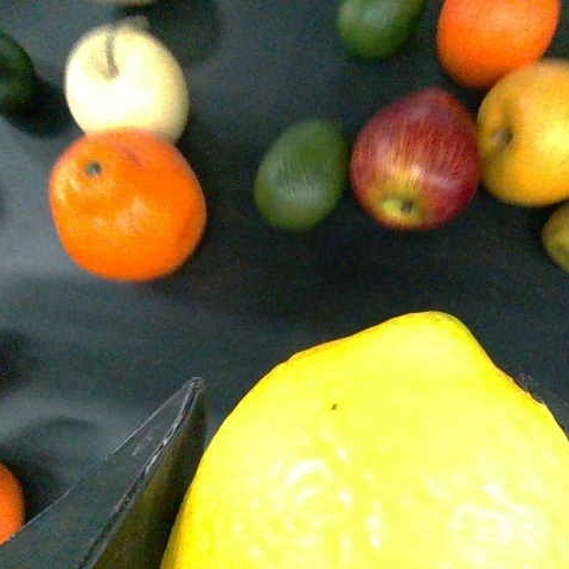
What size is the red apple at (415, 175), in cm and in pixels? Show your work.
Physical size ≈ 8.6 cm
Edge pixels: (404, 96), (423, 229)
Size in pixels = sqrt((423 - 404)^2 + (229 - 96)^2) = 134 px
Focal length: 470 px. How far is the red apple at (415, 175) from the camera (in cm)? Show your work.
Depth = focal length * physical size / size in pixels = 470 * 8.6 / 134 = 30.2 cm
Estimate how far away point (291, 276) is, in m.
0.332
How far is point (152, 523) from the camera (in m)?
0.074
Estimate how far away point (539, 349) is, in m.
0.304
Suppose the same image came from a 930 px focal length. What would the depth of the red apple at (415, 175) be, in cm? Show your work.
Depth = focal length * physical size / size in pixels = 930 * 8.6 / 134 = 59.7 cm
